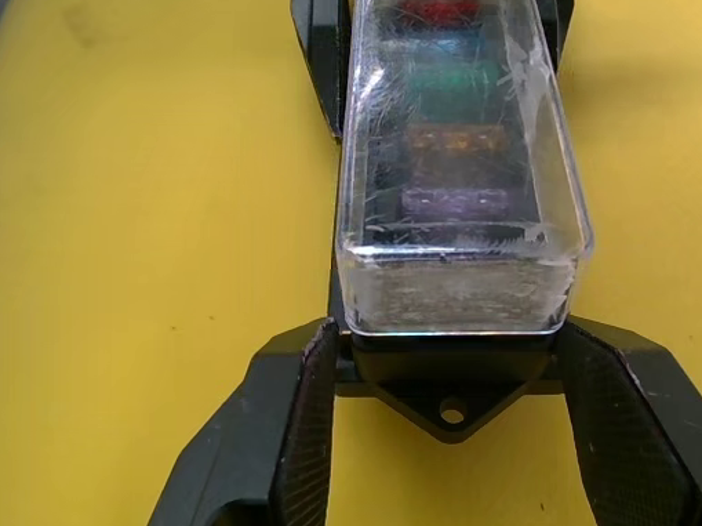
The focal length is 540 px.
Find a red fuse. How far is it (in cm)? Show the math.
Position in the image: (419, 8)
Edges: (400, 11), (479, 11)
Apparent size = 479 − 400 = 79 px
Physical size ≈ 1.7 cm
Distance = focal length × physical size ÷ apparent size = 540 × 1.7 ÷ 79 = 11.6 cm
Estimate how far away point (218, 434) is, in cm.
6.4
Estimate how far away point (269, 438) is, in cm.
6.3
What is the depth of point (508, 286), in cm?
8.6
